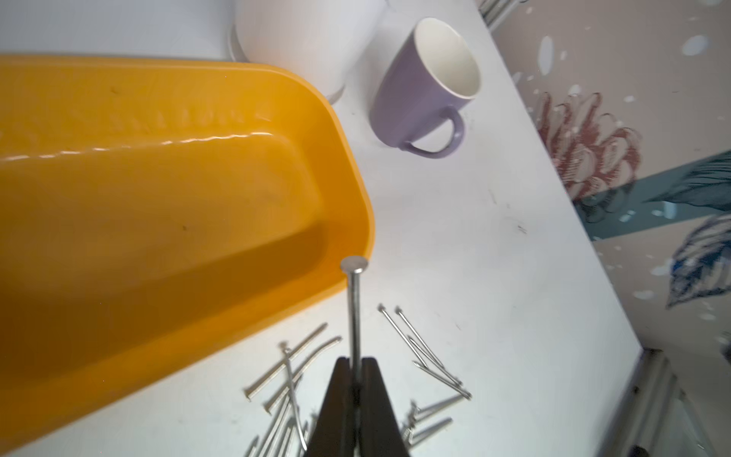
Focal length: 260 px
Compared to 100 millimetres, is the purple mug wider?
No
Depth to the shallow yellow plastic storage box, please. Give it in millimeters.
Approximately 195 millimetres.
